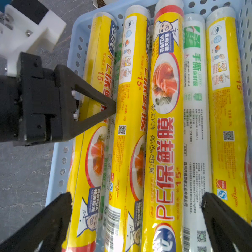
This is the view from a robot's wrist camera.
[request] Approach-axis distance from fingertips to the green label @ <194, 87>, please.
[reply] 11.6 cm
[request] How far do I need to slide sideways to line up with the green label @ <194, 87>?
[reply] 7.4 cm to the right
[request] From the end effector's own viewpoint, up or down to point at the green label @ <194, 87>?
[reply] Up
